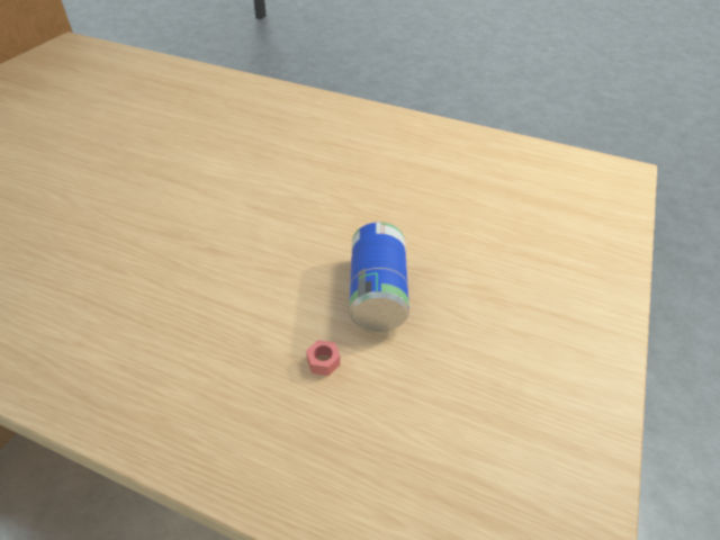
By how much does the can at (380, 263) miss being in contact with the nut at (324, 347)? 3 centimetres.
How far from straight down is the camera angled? 45 degrees.
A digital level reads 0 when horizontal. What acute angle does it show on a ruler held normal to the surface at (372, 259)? 75 degrees.
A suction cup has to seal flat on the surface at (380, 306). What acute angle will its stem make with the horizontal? 0 degrees.
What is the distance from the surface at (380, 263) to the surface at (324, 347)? 11 centimetres.
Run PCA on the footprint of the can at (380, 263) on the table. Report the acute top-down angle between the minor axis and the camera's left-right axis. 0 degrees.
